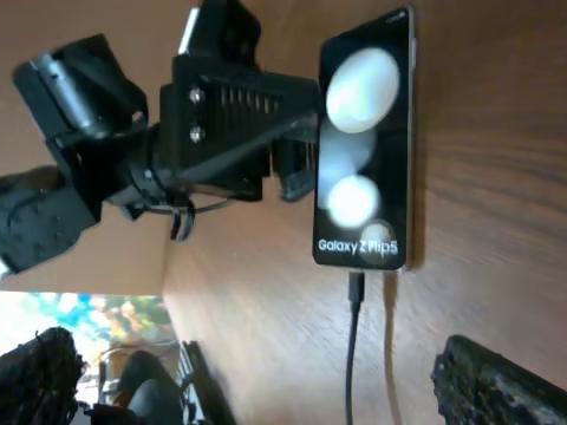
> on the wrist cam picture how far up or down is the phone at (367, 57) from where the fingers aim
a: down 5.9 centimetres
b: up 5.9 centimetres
b
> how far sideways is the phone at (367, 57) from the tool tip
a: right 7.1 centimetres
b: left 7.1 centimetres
a
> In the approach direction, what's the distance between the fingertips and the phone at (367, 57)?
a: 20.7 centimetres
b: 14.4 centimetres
a
